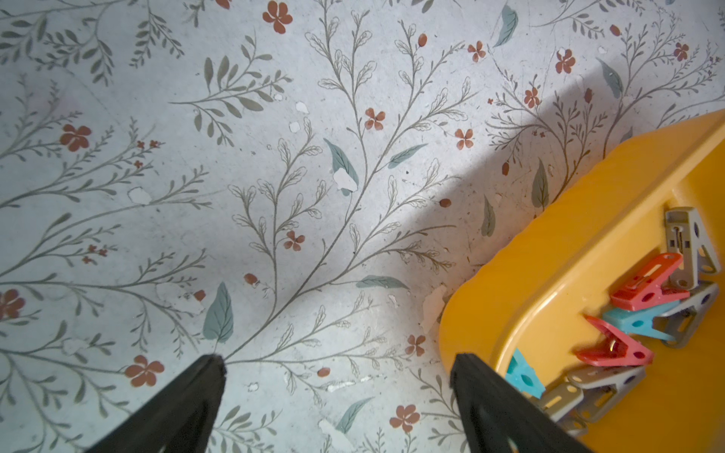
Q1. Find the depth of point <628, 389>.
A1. 17.9 centimeters

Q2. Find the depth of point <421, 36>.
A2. 16.3 centimeters

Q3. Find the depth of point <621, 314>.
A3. 17.6 centimeters

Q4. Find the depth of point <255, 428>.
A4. 15.6 centimeters

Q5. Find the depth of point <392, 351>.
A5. 16.8 centimeters

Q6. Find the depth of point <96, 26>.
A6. 13.8 centimeters

